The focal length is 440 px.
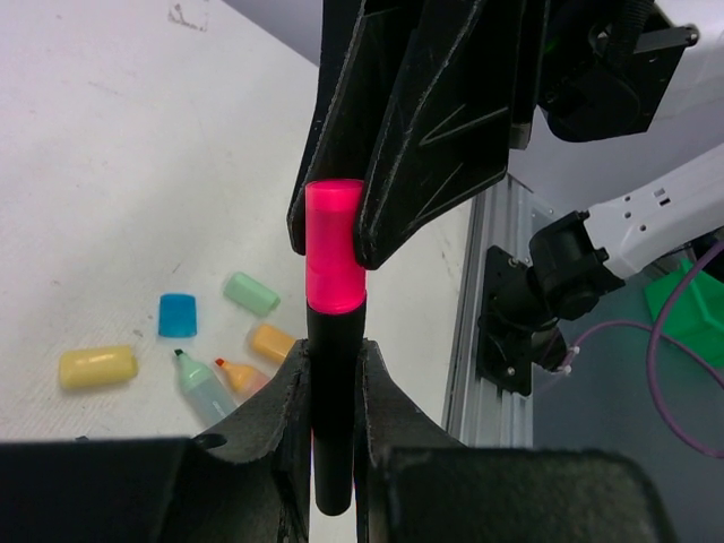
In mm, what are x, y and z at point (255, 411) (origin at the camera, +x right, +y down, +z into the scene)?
(-23, 27, 88)

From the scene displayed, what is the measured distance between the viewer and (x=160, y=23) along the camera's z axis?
49.7 cm

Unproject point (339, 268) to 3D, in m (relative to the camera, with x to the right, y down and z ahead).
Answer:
(-0.008, -0.002, 0.116)

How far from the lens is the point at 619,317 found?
26.78 inches

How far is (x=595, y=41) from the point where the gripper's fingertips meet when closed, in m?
0.198

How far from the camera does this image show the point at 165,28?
49.6cm

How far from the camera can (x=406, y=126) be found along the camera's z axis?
0.118 metres

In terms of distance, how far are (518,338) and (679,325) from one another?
351 mm

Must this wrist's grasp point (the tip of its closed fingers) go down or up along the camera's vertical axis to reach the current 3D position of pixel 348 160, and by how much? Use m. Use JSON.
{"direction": "up", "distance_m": 0.058}

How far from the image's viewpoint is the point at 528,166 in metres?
0.712

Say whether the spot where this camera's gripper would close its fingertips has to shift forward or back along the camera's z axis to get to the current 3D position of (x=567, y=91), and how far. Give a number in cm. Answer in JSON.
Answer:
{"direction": "forward", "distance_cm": 7.8}

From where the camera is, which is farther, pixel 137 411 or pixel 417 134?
pixel 137 411

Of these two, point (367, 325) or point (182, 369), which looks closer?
point (182, 369)

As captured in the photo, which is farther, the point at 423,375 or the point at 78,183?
the point at 423,375

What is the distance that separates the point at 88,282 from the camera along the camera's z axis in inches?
12.50

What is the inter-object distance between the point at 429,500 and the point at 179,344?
0.333 meters

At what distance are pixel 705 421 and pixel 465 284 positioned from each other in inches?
17.69

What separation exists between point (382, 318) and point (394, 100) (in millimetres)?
335

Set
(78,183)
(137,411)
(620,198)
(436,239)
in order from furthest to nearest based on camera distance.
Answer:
(436,239)
(620,198)
(78,183)
(137,411)

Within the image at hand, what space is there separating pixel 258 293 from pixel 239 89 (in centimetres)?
27.8

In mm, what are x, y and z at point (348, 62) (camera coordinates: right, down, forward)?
(-6, -62, 127)

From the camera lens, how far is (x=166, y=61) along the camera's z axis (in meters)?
0.470

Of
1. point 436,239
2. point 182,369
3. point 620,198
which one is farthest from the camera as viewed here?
point 436,239

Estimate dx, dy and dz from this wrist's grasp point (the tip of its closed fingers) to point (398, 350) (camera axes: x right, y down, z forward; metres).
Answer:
(0.037, 0.049, 0.284)

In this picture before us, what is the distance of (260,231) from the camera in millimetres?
419

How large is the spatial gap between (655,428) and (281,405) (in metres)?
0.657

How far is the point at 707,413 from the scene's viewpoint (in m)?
0.661
